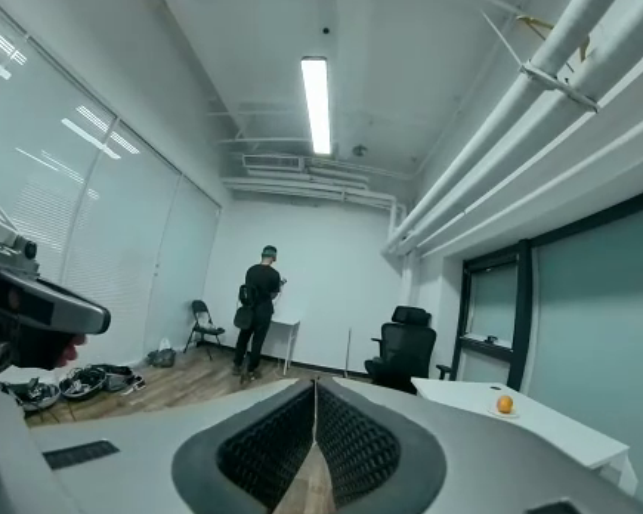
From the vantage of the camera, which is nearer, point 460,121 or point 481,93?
point 481,93

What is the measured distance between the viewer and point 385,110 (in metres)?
2.33

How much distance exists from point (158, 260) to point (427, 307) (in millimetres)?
3319

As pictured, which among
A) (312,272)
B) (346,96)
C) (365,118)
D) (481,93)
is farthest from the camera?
(312,272)

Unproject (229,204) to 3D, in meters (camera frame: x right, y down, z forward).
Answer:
(-1.615, -0.939, 3.763)

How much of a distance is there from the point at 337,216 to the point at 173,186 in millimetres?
2458

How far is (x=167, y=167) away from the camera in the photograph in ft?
7.41

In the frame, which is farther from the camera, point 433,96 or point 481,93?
point 433,96

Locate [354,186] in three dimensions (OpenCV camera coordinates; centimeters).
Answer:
(49.0, -106.3, 330.5)

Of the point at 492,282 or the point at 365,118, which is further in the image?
the point at 365,118

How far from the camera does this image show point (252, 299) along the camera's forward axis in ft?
8.52

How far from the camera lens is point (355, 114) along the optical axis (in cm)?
248.6

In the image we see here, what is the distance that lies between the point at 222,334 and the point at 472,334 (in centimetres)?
349.0

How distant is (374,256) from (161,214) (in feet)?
9.99

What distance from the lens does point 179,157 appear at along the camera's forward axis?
2.41 m

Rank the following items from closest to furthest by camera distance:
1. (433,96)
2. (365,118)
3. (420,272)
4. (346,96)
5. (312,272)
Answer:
(433,96) → (346,96) → (365,118) → (420,272) → (312,272)

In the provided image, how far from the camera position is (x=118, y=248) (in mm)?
1752

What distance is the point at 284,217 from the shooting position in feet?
12.20

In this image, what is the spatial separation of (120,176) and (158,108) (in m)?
0.90

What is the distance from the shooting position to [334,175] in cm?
336.6

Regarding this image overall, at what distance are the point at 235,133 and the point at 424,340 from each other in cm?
391.2

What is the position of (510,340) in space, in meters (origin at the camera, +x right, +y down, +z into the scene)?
(1.579, 0.677, 1.475)

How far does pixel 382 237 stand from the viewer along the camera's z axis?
3.61 meters
